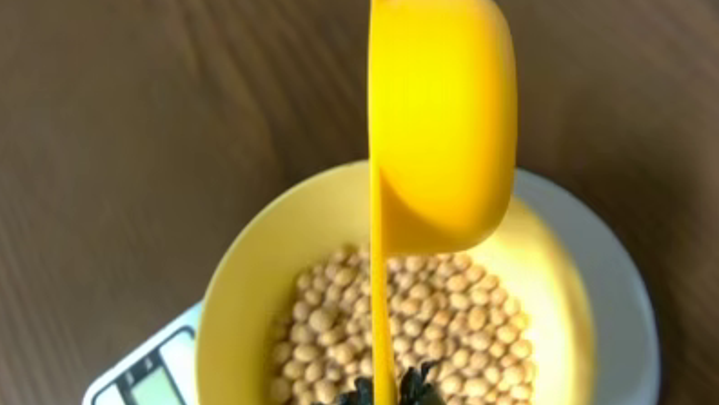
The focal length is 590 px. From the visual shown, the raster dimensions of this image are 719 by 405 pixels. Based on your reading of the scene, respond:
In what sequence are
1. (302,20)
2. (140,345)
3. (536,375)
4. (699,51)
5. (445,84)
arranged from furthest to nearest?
(302,20) → (699,51) → (140,345) → (536,375) → (445,84)

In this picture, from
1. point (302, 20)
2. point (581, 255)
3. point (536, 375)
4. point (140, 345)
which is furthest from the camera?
point (302, 20)

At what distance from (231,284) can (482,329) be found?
87 mm

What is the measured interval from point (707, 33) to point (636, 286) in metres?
0.157

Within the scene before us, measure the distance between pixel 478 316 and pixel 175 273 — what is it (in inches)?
6.06

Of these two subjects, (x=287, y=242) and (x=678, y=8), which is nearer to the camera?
(x=287, y=242)

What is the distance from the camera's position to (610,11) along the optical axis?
30.4 centimetres

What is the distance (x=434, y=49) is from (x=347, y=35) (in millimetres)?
223

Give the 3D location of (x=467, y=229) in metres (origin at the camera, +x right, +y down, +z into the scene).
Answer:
(0.023, 0.006, 0.123)

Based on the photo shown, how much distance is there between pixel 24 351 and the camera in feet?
0.924

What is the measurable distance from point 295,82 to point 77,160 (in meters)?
0.125

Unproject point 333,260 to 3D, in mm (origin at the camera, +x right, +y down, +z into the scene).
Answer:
(-10, 22, 224)

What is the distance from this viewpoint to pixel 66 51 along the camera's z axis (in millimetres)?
356

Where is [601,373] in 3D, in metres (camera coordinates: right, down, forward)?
(0.083, 0.059, 0.198)

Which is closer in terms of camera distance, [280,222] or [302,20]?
[280,222]

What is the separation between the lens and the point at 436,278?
8.37 inches

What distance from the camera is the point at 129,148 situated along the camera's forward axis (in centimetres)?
32.0

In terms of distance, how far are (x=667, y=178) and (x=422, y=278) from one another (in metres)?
0.132

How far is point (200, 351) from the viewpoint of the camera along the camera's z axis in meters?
0.181

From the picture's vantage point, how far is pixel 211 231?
0.956ft

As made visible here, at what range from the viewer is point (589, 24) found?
0.303m

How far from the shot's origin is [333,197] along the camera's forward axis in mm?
204

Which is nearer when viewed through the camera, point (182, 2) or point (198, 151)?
point (198, 151)
